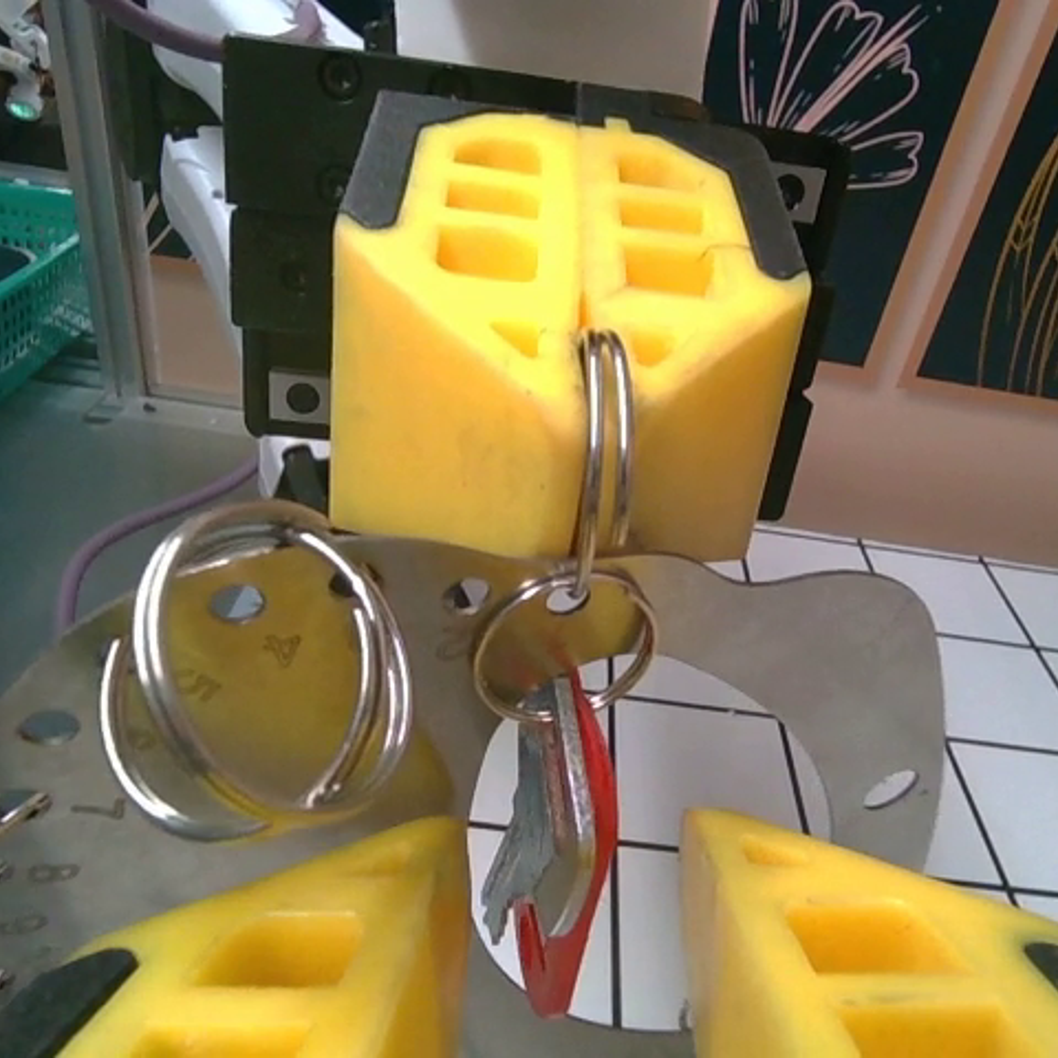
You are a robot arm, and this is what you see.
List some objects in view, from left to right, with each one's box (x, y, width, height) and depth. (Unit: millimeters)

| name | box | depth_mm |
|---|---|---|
| yellow plastic object | [331, 112, 480, 448] | 78 |
| dark floral wall picture | [705, 0, 291, 368] | 572 |

